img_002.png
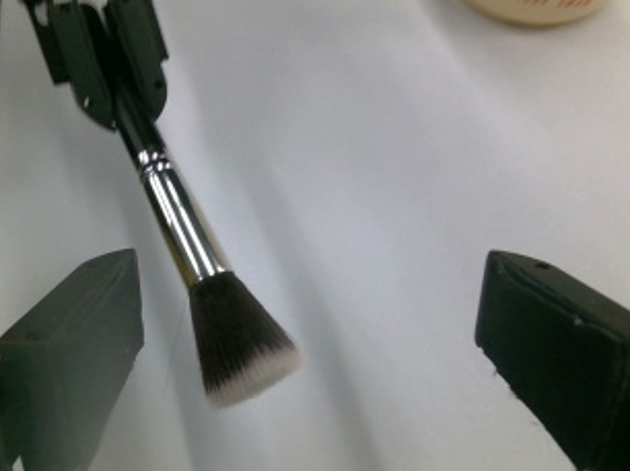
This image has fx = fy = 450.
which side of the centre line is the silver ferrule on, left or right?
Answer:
Left
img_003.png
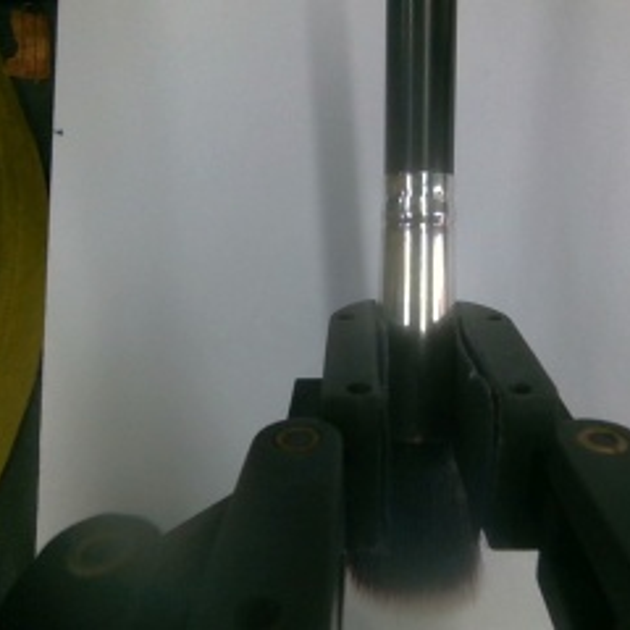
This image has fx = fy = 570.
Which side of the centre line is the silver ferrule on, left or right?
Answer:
Right
